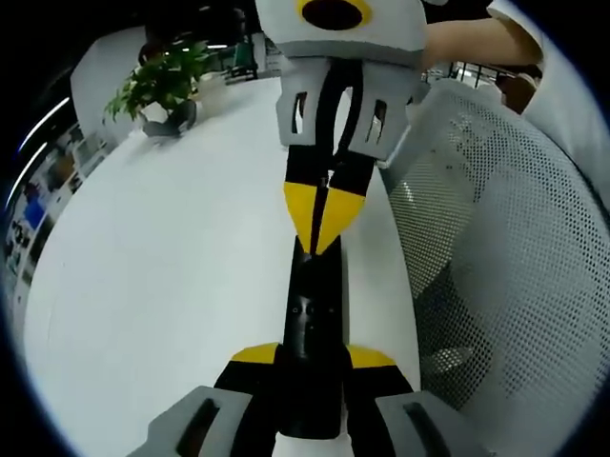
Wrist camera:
Of point column 376, row 109 and point column 404, row 207, the lower depth value goes to point column 376, row 109.
Of point column 352, row 281 and point column 302, row 110, the lower depth value goes to point column 302, row 110.
Of point column 262, row 173 and point column 397, row 127, the lower depth value goes to point column 397, row 127.
The range from the camera to point column 479, row 177 is 132mm.
The segment joining point column 376, row 109 and point column 397, row 127 has a length of 16mm.
The Euclidean distance from point column 404, row 207 to point column 302, row 110 measures 168mm.
Measured point to point, point column 352, row 281 and point column 479, row 177 are 155mm apart.
